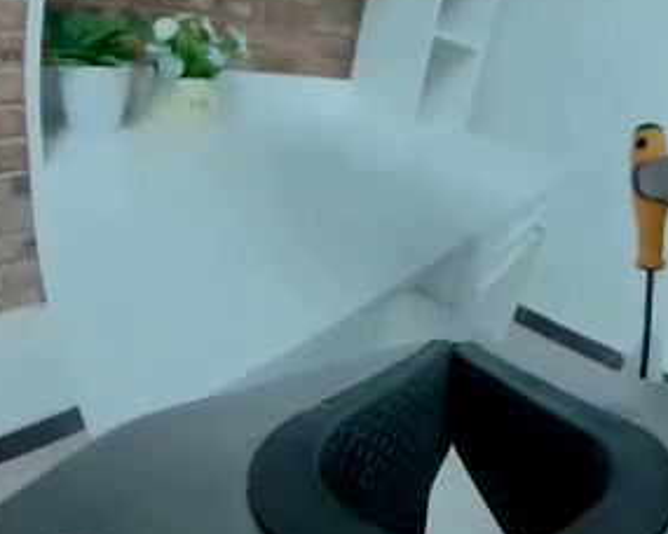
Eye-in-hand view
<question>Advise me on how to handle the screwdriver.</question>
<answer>Grip it firmly by the orange handle and keep the tip pointed away from people and the plants.</answer>
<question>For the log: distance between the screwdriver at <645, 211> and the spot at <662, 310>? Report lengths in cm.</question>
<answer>121.6</answer>
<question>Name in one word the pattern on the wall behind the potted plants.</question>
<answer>Brick</answer>
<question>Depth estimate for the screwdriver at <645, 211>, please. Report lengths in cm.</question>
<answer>15.5</answer>
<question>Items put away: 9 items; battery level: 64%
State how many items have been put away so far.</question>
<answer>So far, 9 items have been put away.</answer>
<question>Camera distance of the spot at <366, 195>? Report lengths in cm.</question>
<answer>45.1</answer>
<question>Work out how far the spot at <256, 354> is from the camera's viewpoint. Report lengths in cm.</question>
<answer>23.2</answer>
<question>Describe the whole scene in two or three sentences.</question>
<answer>A white desk with a mostly empty top stands in a pale room, with two potted plants at the back in front of a brick wall. A screwdriver with an orange handle is at the right edge, pointing downward. The dark gripper carrying the camera fills the bottom of the view.</answer>
